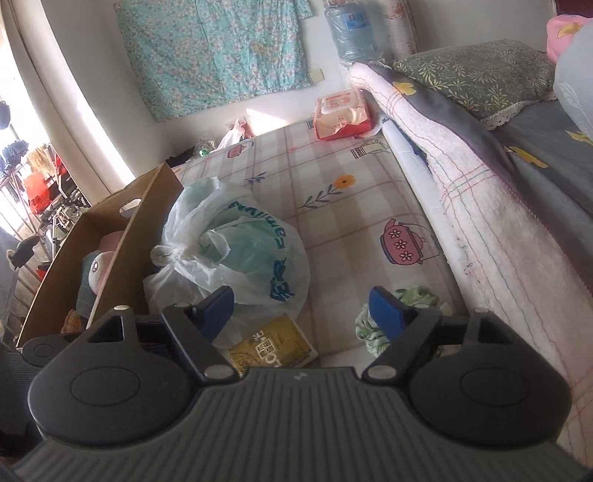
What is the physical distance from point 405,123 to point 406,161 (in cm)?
6.3

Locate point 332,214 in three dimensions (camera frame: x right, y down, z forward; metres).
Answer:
(0.044, -0.016, 0.387)

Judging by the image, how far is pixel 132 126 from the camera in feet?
5.167

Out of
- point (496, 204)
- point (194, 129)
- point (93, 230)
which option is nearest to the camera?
point (496, 204)

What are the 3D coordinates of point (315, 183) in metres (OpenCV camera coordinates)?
(0.025, -0.069, 0.455)

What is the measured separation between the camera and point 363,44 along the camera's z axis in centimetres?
138.7

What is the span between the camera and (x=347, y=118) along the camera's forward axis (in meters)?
0.508

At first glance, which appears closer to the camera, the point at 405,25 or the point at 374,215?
the point at 374,215

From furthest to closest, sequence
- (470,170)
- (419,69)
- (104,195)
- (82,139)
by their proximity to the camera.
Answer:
(104,195) > (82,139) > (419,69) > (470,170)

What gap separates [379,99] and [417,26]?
1592 millimetres

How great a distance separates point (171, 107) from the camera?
5.764ft

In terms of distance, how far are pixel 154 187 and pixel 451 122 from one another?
0.470 meters

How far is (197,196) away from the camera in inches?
13.35

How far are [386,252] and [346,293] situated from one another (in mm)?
66

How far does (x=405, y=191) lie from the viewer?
368 millimetres

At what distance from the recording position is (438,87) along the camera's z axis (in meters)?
0.410

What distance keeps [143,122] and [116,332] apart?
210.8 cm

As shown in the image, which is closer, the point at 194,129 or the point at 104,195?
the point at 104,195

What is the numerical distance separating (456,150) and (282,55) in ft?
5.601

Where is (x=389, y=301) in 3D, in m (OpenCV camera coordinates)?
(0.038, 0.032, 0.111)

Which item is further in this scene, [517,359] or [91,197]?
[91,197]

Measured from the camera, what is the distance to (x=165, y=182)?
463 millimetres

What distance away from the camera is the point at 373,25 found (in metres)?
1.364
